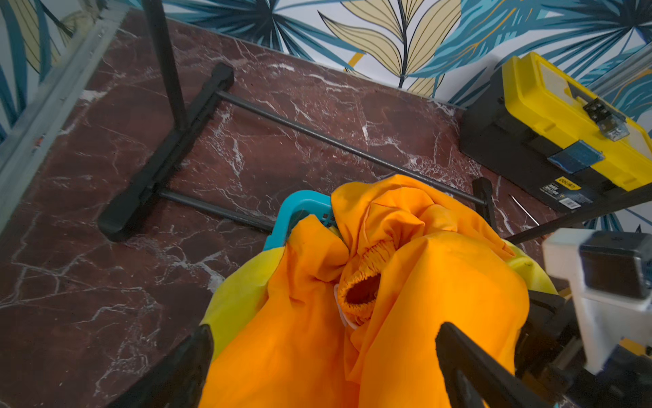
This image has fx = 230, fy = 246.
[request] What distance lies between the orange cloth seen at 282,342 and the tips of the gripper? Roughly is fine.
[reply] about 115 millimeters
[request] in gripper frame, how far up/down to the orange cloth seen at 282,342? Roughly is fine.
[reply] down: 93 millimeters
